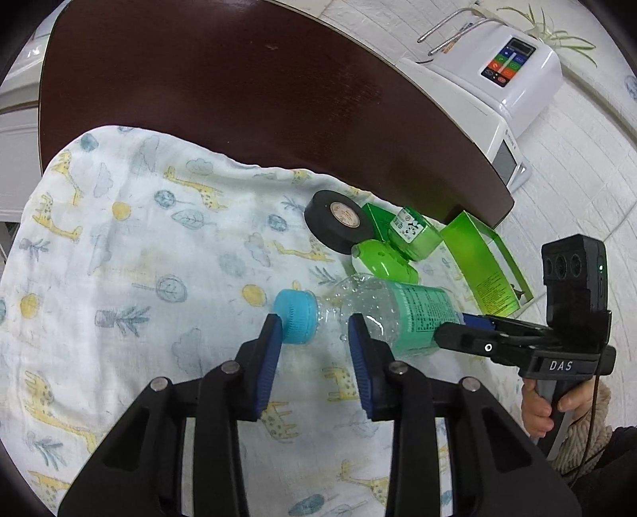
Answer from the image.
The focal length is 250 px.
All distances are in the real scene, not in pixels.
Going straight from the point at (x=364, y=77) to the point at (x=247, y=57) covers 10.3 centimetres.
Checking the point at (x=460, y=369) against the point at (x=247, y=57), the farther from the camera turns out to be the point at (x=460, y=369).
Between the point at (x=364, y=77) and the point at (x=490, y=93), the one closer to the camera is the point at (x=364, y=77).
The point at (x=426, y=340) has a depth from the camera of 14.6 centimetres.
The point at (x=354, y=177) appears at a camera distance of 26.8 centimetres.
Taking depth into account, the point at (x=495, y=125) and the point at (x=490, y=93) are 10.5 centimetres apart.
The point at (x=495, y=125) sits 33.3 centimetres from the camera.
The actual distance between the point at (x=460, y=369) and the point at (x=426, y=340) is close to 13.4 centimetres.
